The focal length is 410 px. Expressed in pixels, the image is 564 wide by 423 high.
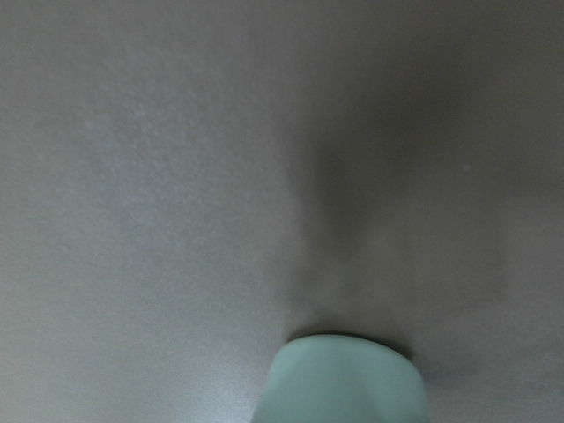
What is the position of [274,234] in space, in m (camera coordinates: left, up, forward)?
(0.002, -0.006, 0.118)

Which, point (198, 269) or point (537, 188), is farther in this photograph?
point (198, 269)

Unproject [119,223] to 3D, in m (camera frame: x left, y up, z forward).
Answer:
(0.051, -0.003, 0.129)

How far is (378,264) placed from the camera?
0.389 feet

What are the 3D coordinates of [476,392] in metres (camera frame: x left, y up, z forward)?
(-0.079, -0.073, 0.166)

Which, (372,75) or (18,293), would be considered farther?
(18,293)

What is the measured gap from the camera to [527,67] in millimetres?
71

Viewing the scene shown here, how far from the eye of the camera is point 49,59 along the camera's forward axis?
0.293ft

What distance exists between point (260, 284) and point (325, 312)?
25 mm

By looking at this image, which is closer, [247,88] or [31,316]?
[247,88]

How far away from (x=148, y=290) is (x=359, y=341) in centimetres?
8.2

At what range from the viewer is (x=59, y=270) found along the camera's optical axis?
0.16 m

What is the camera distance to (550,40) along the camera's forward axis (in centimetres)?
6.7

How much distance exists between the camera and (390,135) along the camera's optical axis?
86 mm

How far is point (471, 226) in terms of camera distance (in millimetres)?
100

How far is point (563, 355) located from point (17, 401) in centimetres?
41.7

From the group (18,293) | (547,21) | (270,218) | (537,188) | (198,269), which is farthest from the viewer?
(18,293)

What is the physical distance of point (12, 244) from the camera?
15.3 cm

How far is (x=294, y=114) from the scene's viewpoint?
0.286ft

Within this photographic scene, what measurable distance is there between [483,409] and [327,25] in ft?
0.58

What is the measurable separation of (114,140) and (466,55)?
0.08m

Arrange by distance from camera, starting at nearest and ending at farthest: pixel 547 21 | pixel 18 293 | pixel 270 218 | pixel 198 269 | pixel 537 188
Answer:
pixel 547 21, pixel 537 188, pixel 270 218, pixel 198 269, pixel 18 293
